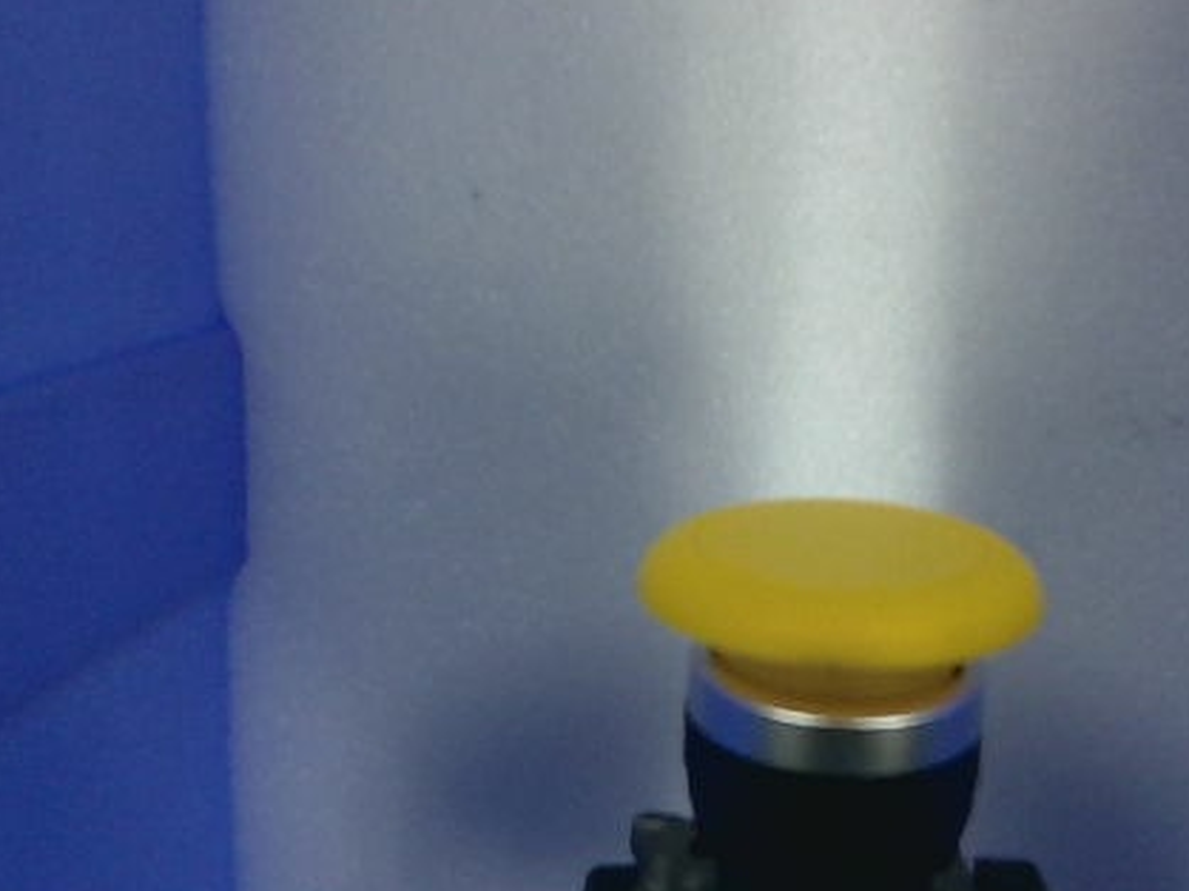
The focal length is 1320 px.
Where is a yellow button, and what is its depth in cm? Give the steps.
Pixel: (792, 582)
Edge pixels: (641, 570), (1041, 599)
Size in the image = sqrt((1041 - 641)^2 + (599 - 570)^2) = 401 px
Real size: about 4.5 cm
Depth = focal length * real size / size in the image = 1320 * 4.5 / 401 = 14.8 cm
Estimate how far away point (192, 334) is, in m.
0.174
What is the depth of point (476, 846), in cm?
19.8
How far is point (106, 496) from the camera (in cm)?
15.5
